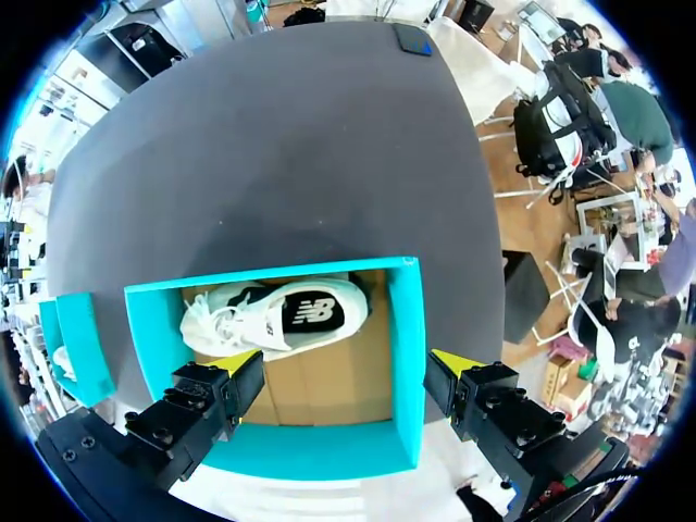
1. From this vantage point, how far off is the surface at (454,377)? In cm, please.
That's 7.7 cm.
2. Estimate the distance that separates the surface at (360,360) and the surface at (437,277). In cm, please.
Around 18.5 cm, point to point.
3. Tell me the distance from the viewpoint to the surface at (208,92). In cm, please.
About 33.6 cm.
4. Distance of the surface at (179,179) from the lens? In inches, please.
That's 13.3 in.
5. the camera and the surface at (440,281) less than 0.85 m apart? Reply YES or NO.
YES.
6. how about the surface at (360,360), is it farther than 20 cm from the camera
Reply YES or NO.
YES.
